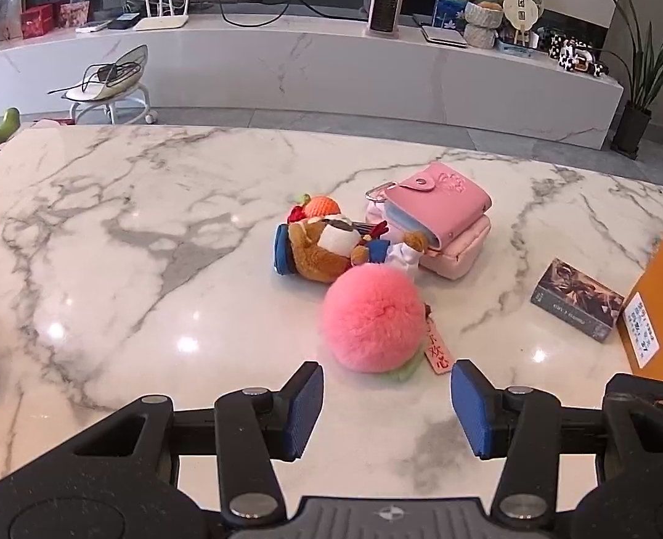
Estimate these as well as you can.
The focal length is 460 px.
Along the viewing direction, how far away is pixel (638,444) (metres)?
The distance between the lens and pixel (638,444) is 0.07 m.
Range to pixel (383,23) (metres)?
In camera coordinates, pixel (383,23) has a depth of 1.40 m.
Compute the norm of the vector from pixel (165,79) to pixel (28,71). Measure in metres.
In the real scene, pixel (165,79) and pixel (28,71) are separated by 0.65 m, point to point.
